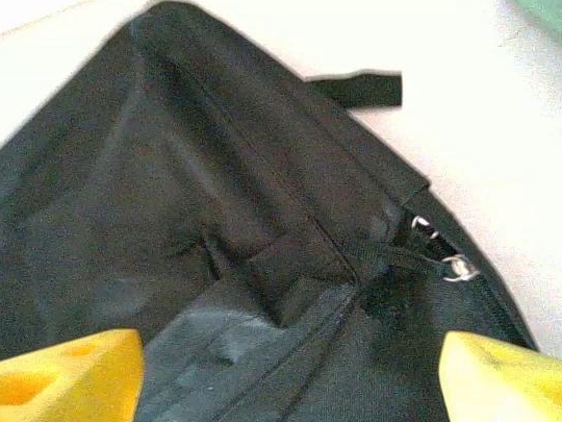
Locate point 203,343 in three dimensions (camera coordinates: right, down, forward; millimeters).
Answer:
(-39, 66, 205)

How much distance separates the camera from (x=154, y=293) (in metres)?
0.222

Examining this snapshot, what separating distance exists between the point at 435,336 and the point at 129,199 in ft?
0.587

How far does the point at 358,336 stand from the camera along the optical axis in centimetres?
21.1

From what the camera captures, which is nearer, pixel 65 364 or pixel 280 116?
pixel 65 364

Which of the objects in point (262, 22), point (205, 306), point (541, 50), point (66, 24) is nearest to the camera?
point (205, 306)

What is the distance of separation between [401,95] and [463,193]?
0.079 meters

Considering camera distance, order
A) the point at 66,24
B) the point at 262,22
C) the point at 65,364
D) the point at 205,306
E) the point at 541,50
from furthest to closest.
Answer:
the point at 66,24, the point at 262,22, the point at 541,50, the point at 205,306, the point at 65,364

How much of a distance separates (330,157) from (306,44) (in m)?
0.141

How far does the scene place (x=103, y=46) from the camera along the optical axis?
28.2 centimetres

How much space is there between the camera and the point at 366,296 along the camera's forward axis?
20.6 cm

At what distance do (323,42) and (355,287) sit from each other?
0.640 feet

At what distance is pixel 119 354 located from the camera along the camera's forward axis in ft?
0.272

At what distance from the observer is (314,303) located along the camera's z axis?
0.199m

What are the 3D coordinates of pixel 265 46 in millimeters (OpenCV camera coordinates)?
(-12, -132, 324)

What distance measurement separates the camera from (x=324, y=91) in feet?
0.973

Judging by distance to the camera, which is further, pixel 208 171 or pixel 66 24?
pixel 66 24

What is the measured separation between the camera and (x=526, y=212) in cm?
23.7

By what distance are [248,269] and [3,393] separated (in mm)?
138

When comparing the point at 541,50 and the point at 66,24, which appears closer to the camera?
the point at 541,50

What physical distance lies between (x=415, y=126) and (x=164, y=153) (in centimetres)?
16.2

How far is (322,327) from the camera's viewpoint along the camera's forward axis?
212 millimetres

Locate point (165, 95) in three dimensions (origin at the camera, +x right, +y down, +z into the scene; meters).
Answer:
(-0.066, -0.066, 0.233)
